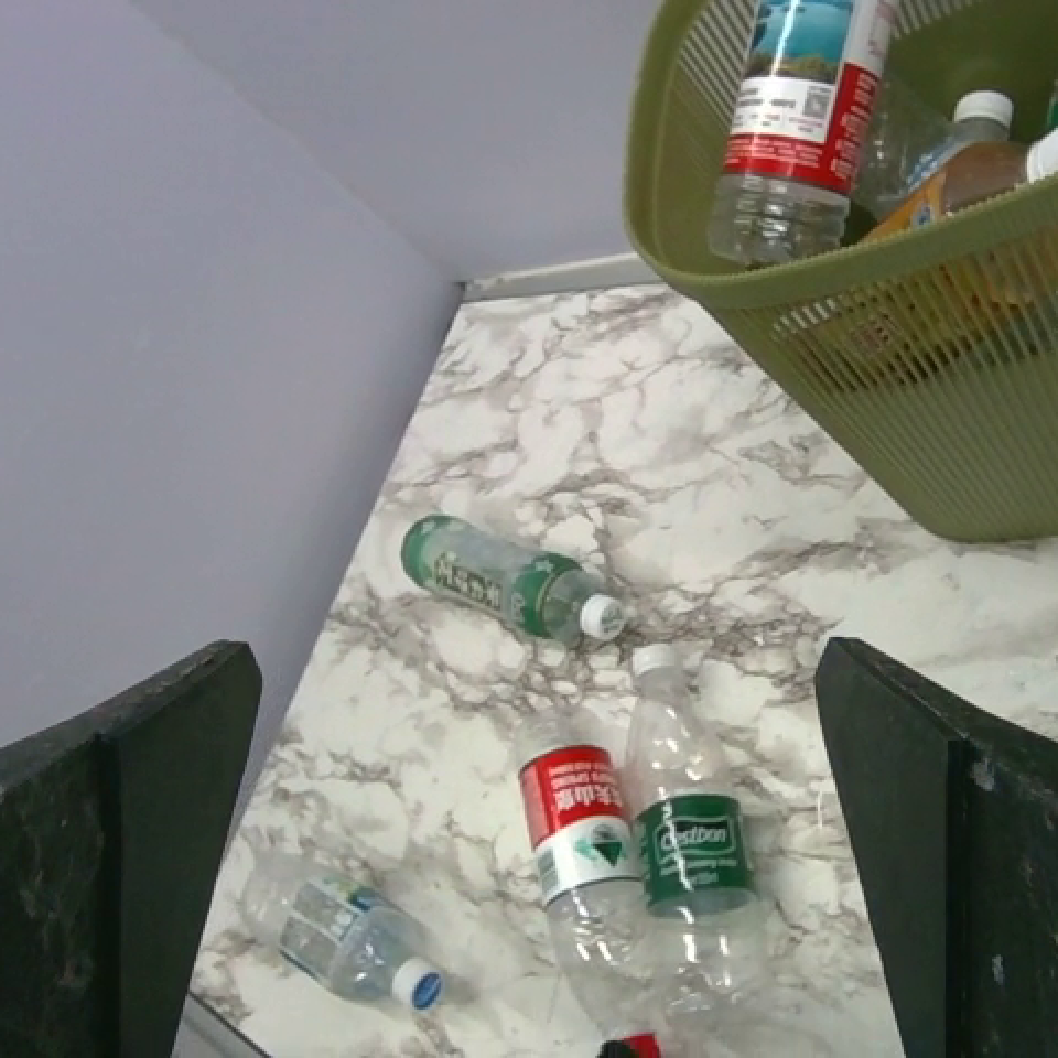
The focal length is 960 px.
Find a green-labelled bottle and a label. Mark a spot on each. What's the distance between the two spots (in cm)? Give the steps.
Green-labelled bottle: pixel (519, 583), depth ≈ 70.0 cm
Label: pixel (799, 120), depth ≈ 42.2 cm
Offset in the image plane ≈ 26.0 cm
Depth offset = 70.0 − 42.2 = 27.8 cm
Straight-line distance = √(offset in the image plane² + depth offset²) = √(26.0² + 27.8²) = 38.1 cm
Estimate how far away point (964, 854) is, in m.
0.09
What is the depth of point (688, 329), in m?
0.80
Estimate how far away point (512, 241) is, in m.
0.95
